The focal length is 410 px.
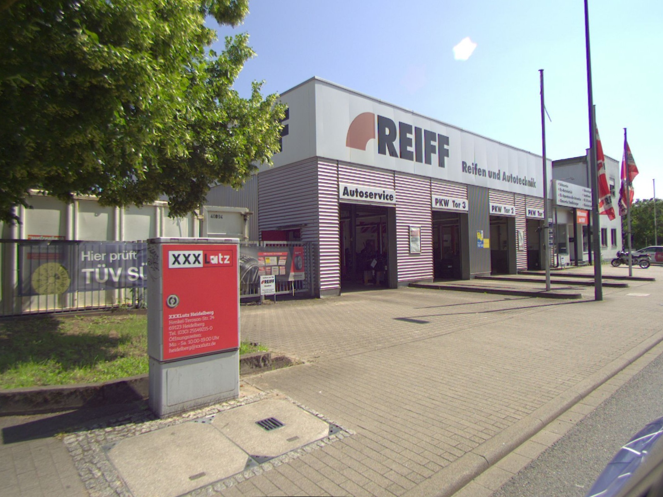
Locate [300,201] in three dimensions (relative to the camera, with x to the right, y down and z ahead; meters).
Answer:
(-1.01, -1.47, 13.43)

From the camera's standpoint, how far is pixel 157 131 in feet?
13.3

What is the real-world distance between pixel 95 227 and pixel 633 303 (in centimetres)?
1330

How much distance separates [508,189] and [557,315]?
1445 centimetres

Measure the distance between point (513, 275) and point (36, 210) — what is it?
58.6ft

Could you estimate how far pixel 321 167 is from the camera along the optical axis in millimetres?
12939

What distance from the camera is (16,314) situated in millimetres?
8024

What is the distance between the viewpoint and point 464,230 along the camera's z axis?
19498mm

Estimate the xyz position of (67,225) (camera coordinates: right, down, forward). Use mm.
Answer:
(-5657, -469, 8472)

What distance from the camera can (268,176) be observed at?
1475 centimetres

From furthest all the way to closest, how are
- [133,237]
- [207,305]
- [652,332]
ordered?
1. [207,305]
2. [133,237]
3. [652,332]

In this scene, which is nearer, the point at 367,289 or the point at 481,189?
the point at 367,289

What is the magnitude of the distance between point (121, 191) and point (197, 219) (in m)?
3.32

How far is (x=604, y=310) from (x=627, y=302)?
2.04 m

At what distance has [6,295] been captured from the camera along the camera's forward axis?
305 inches

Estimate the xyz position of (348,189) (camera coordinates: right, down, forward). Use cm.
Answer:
(57, -190, 1370)

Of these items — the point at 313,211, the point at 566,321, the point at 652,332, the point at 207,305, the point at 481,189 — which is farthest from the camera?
the point at 481,189

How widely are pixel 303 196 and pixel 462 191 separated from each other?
29.0 feet

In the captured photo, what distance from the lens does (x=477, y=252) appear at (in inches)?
777

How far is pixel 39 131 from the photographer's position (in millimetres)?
3377

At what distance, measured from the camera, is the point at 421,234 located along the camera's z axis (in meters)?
16.5

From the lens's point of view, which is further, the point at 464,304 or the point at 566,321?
the point at 464,304

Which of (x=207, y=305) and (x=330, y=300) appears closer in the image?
(x=207, y=305)
